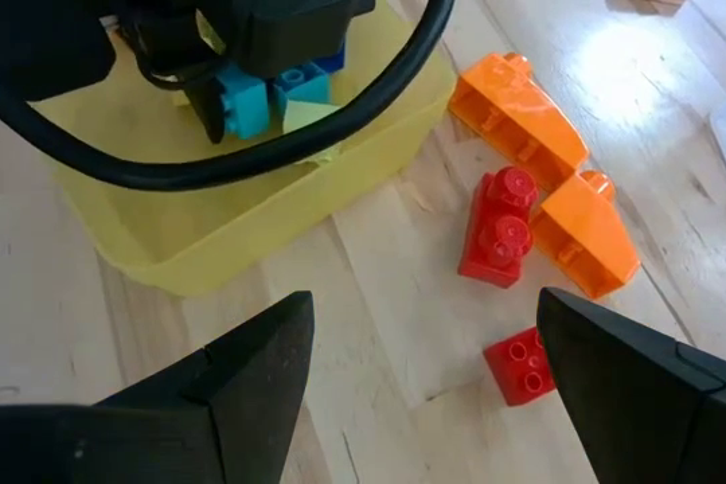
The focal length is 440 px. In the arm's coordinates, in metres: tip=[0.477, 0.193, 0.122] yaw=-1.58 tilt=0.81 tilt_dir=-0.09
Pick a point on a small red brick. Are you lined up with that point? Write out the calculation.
Small red brick: pixel (520, 366)
Where the gripper would land, going straight down: (392, 384)
Gap right in the picture ≈ 0.063 m
Gap up in the picture ≈ 0.008 m
Picture right, in the arm's axes = (cos(yaw), sin(yaw)) = (cos(-1.58), sin(-1.58)) = (-0.009, -1.000)
Picture up, in the arm's axes = (-sin(yaw), cos(yaw)) = (1.000, -0.009)
Move = gap right * picture right + gap up * picture up = 0.063 * (-0.009, -1.000) + 0.008 * (1.000, -0.009) = (0.007, -0.063) m
New position = tip + move = (0.477, 0.193) + (0.007, -0.063) = (0.484, 0.130) m
Distance to move = sqrt(0.007^2 + (-0.063)^2) = 0.063 m
Lined up (within 0.02 m)? 0.063 >= 0.02, so no
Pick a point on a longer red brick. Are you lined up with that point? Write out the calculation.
Longer red brick: pixel (500, 229)
Where the gripper would land, going straight down: (392, 384)
Gap right in the picture ≈ 0.053 m
Gap up in the picture ≈ 0.073 m
Picture right, in the arm's axes = (cos(yaw), sin(yaw)) = (cos(-1.58), sin(-1.58)) = (-0.009, -1.000)
Picture up, in the arm's axes = (-sin(yaw), cos(yaw)) = (1.000, -0.009)
Move = gap right * picture right + gap up * picture up = 0.053 * (-0.009, -1.000) + 0.073 * (1.000, -0.009) = (0.073, -0.054) m
New position = tip + move = (0.477, 0.193) + (0.073, -0.054) = (0.550, 0.139) m
Distance to move = sqrt(0.073^2 + (-0.054)^2) = 0.091 m
Lined up (within 0.02 m)? 0.091 >= 0.02, so no
